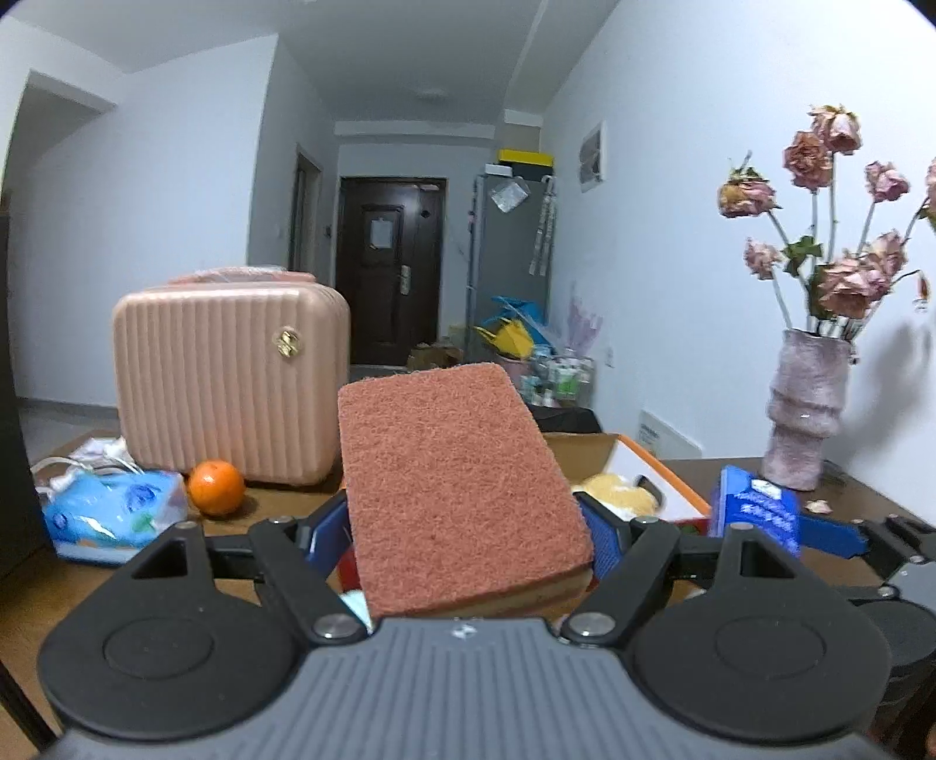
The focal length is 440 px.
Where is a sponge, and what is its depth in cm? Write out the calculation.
Pixel: (457, 480)
Edges: (349, 509), (569, 486)
Size in the image = √((569 − 349)² + (509 − 486)²) = 221 px
True size ≈ 6.6 cm
Distance from the camera = focal length × true size / size in the image = 440 × 6.6 / 221 = 13.1 cm
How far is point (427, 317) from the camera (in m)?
4.70
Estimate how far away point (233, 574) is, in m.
0.09
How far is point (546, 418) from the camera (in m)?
1.26
